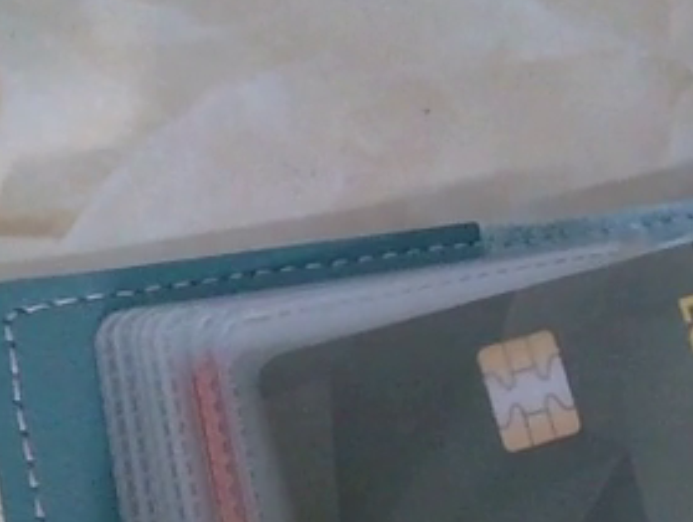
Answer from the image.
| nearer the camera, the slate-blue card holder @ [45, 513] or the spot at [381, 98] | The slate-blue card holder @ [45, 513]. |
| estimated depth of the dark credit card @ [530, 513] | 98 millimetres. |
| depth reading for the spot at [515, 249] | 114 millimetres. |
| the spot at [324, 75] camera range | 124 millimetres. |
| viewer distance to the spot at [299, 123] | 121 millimetres. |
